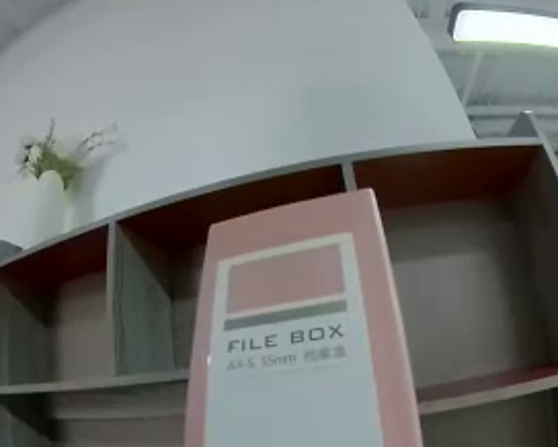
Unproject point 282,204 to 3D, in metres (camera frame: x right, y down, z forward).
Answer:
(0.004, -0.026, 0.417)

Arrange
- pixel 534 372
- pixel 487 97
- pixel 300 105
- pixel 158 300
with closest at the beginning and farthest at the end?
pixel 534 372, pixel 158 300, pixel 300 105, pixel 487 97

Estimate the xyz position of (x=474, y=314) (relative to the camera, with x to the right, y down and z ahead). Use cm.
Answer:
(26.5, 11.1, 35.6)

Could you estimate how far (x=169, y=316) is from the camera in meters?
0.455

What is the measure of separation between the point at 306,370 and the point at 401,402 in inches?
1.00

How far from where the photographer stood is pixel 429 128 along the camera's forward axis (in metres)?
0.509

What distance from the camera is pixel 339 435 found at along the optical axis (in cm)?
5.8

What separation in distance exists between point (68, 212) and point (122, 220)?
35.0 centimetres

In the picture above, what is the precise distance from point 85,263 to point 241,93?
431mm

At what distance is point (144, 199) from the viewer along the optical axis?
58.8 centimetres

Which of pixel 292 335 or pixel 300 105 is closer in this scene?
pixel 292 335

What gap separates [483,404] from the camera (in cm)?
30.0

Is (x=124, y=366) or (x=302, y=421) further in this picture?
(x=124, y=366)

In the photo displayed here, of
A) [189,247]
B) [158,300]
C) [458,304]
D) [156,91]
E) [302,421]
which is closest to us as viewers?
[302,421]

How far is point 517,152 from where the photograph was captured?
0.326 metres

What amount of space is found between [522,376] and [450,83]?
530 mm

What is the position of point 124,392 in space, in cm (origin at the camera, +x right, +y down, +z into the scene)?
(-25.2, 24.8, 41.4)

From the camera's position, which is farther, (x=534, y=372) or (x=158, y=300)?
(x=158, y=300)

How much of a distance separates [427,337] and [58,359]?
64.0 centimetres

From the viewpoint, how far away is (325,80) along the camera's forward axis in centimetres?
60.6

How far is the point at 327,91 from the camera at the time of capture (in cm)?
59.2

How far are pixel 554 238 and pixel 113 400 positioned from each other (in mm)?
671

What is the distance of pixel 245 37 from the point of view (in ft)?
2.392
